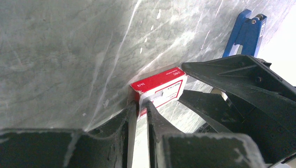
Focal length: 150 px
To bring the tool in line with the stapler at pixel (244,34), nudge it right.
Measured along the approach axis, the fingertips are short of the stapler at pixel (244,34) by 13 cm.
